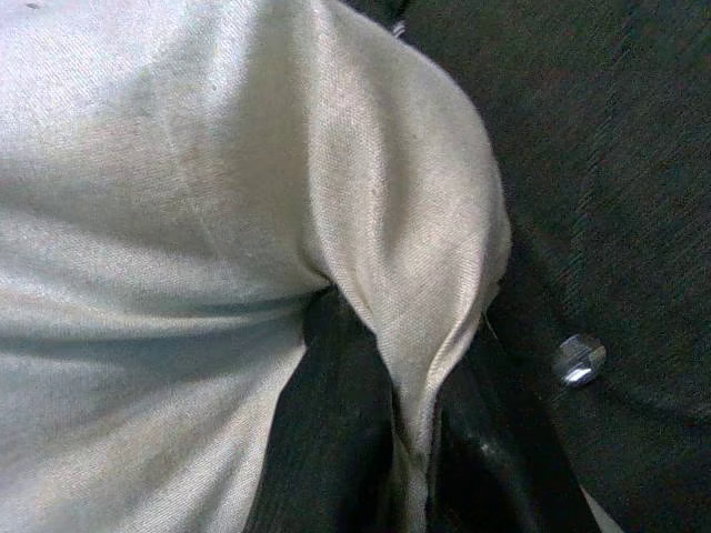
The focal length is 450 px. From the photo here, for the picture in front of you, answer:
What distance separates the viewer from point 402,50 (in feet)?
0.250

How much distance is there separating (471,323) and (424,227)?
0.016 m

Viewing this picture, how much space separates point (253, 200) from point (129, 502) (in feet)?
0.182

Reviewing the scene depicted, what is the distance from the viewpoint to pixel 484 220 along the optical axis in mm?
66

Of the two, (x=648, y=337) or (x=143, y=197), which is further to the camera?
(x=648, y=337)

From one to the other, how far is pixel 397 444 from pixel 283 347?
0.114 feet

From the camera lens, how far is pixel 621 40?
0.161 m

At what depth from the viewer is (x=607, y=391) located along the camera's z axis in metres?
0.163

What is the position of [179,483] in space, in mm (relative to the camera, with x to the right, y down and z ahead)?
(-31, 39, 79)

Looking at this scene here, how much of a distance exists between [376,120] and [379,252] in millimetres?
20

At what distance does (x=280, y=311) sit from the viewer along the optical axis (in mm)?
86

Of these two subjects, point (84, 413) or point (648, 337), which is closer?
point (84, 413)

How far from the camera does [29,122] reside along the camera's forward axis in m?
0.066

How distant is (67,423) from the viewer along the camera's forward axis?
0.250 ft

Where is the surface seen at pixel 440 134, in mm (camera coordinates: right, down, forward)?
(14, -20, 72)

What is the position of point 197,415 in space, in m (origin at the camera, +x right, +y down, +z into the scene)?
(-0.029, 0.028, 0.083)

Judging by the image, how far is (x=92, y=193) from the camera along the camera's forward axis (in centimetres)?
6.6

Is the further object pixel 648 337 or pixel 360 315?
pixel 648 337

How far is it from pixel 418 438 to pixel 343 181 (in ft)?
0.128

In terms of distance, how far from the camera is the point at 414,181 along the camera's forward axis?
0.070 metres

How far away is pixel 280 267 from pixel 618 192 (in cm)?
13.7
